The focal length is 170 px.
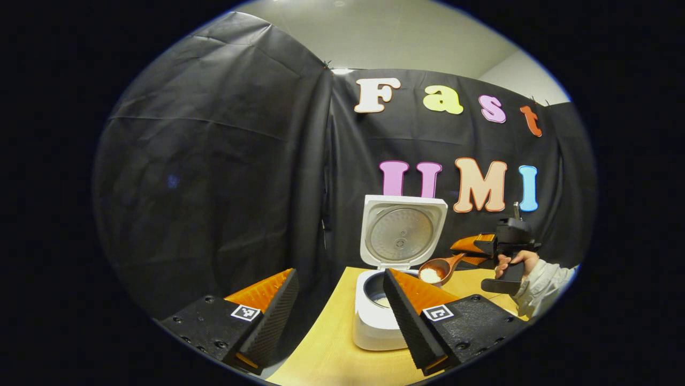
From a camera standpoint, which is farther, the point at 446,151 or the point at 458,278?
the point at 446,151

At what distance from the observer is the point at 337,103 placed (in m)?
0.904

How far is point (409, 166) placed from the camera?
78.1 centimetres

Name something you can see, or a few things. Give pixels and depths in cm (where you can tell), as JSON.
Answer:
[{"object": "wooden spoon", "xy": [439, 268]}, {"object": "pale sleeve", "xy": [546, 284]}, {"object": "inner pot", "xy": [374, 289], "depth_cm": 42.5}, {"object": "wooden table", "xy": [331, 354]}, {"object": "white rice cooker", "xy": [374, 321], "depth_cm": 23.3}]

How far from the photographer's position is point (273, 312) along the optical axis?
0.235 feet

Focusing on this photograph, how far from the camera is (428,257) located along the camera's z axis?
452mm

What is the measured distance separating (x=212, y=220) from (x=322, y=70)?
1.113m

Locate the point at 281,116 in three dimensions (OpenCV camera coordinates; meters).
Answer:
(-0.224, -0.331, 0.547)

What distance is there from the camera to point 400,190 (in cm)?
79.0

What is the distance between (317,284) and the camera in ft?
2.799

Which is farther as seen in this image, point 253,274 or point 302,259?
point 302,259

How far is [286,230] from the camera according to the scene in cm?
63.9

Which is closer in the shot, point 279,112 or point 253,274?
point 253,274

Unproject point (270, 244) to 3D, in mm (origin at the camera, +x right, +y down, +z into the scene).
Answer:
(-247, 196, 537)

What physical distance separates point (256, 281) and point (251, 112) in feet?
1.999

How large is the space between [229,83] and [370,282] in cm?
73.6

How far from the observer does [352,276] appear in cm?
68.8

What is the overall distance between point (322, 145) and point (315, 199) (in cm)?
31.1
